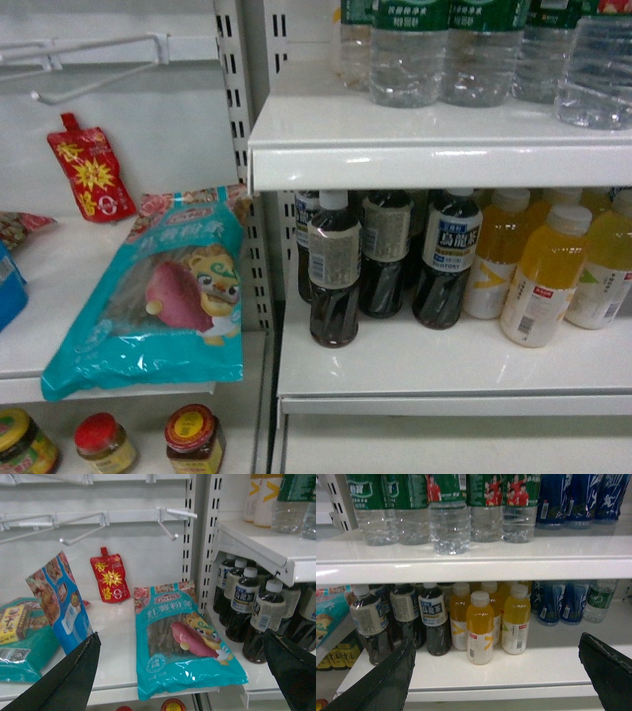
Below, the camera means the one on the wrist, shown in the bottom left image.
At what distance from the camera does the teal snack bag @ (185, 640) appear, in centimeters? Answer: 42.2
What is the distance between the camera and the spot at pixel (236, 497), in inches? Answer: 21.7
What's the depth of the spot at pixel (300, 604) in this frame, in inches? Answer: 19.3
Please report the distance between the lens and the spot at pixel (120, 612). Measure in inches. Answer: 23.5
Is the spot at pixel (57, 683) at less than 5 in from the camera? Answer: Yes.
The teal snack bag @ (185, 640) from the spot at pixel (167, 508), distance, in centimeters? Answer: 35.6
